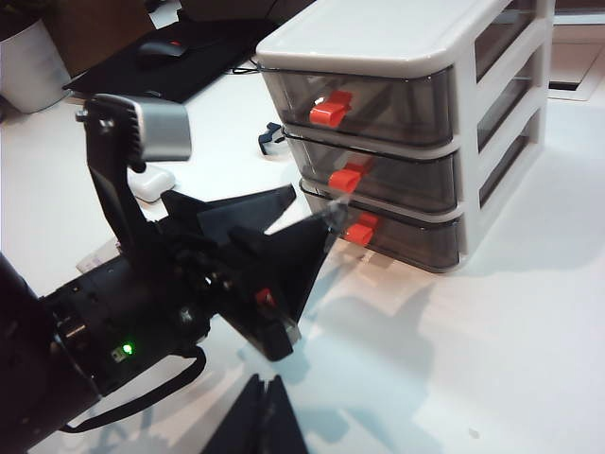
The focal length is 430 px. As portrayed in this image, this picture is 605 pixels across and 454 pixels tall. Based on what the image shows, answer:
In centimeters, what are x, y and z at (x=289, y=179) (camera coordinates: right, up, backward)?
(-1.9, 4.8, -44.5)

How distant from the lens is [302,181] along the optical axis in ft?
1.13

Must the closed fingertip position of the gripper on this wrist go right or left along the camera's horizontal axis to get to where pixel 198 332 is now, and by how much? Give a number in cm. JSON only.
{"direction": "left", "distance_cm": 4.5}

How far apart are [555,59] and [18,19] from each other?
878mm

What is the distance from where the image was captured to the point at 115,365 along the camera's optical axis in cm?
19.5

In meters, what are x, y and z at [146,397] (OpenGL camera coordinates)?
(-0.105, -0.112, -0.282)

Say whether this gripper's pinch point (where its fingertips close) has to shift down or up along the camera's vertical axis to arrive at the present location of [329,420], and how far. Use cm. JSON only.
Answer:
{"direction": "down", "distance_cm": 7.8}

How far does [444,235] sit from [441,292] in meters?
0.04

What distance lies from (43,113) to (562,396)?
94.6 centimetres

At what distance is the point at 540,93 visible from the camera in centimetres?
31.9

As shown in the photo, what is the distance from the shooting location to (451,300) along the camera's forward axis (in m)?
0.29

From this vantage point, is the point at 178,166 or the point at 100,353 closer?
the point at 100,353

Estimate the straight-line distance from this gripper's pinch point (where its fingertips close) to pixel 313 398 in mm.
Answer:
186

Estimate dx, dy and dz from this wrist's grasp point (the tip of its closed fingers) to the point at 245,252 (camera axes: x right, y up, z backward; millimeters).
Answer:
(-22, 24, -114)

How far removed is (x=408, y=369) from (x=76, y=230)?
408 mm

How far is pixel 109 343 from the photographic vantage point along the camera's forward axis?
0.631 feet

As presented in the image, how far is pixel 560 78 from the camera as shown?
42.9 cm

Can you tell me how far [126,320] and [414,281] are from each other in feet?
0.64

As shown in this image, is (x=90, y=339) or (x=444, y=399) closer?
(x=90, y=339)

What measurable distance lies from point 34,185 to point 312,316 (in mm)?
512

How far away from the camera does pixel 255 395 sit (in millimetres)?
90

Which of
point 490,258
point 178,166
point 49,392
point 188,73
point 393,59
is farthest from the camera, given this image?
point 188,73

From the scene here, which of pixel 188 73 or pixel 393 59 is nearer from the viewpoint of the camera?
pixel 393 59

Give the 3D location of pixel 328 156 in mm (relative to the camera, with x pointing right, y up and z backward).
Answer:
(14, 48, -299)

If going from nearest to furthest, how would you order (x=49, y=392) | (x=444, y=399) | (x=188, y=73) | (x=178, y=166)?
(x=49, y=392) → (x=444, y=399) → (x=178, y=166) → (x=188, y=73)

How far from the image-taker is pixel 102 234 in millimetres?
473

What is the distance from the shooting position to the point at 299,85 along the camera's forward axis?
0.27 m
